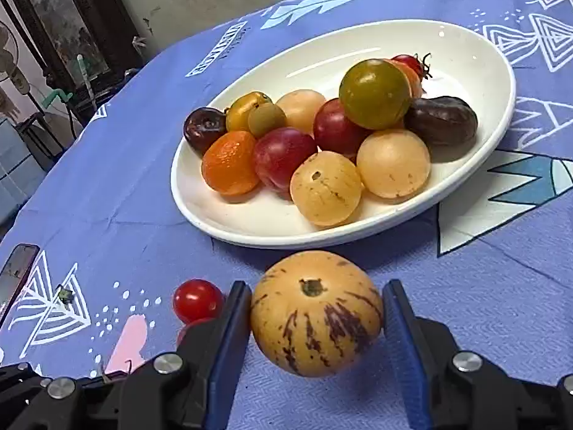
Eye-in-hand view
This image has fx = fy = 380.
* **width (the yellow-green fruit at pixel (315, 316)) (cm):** 4.0
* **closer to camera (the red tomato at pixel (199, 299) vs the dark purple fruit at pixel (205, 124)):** red tomato
